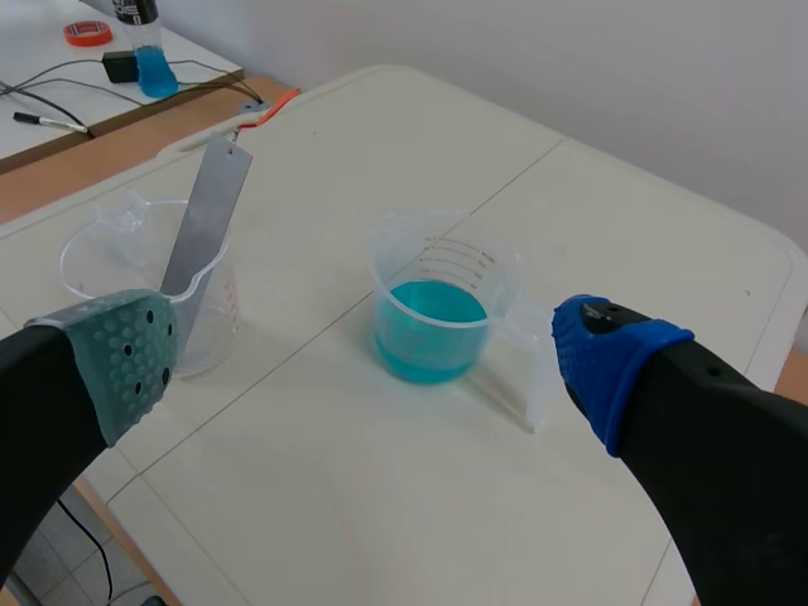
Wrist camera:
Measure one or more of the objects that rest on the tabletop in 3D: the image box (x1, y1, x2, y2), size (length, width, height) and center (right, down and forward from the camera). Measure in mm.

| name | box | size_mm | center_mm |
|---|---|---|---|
| clear plastic measuring cup | [369, 211, 557, 427] | [139, 91, 84] | [42, 7, 332] |

